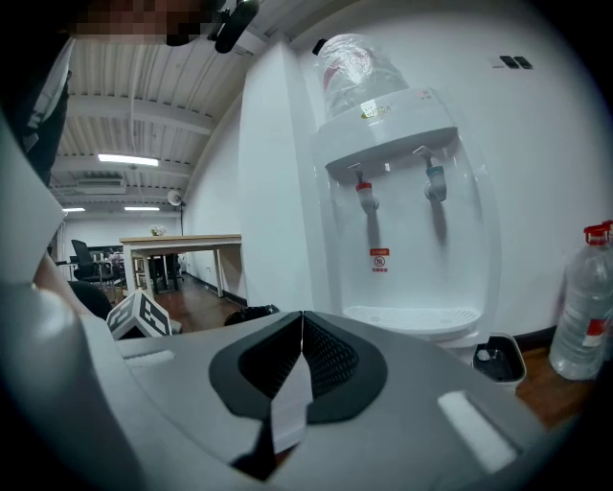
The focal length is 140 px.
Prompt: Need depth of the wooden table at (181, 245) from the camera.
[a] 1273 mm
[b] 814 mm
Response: b

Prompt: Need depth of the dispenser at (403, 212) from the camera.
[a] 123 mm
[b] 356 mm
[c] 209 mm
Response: c

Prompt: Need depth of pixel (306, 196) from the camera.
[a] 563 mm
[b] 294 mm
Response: a

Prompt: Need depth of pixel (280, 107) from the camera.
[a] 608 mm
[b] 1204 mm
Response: a

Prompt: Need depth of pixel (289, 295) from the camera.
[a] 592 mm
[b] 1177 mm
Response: a

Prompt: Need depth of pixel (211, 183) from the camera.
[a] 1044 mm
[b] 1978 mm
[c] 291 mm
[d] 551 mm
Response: b

